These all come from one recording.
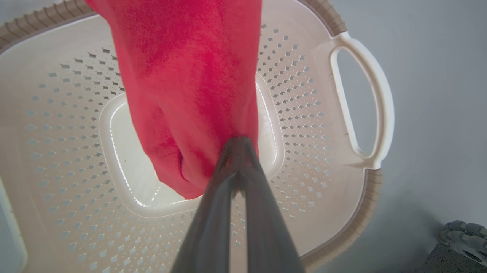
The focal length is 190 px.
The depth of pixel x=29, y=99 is 5.7in.
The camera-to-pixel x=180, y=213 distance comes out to 10.6in.
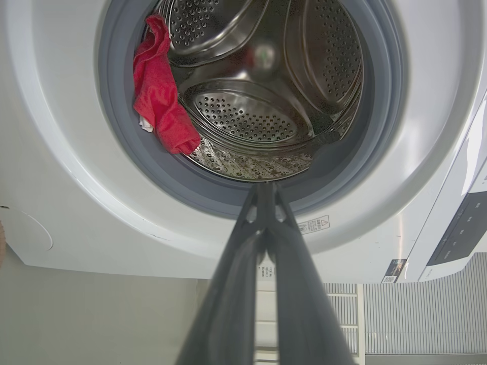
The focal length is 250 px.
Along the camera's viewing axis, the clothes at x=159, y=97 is 14.1in out.
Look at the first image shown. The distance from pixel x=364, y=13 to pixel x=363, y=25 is 0.9in.
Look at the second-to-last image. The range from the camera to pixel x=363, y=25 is 12.9in.
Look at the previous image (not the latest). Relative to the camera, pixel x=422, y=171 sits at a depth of 14.0in.
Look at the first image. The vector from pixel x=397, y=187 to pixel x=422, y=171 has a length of 2.5in.
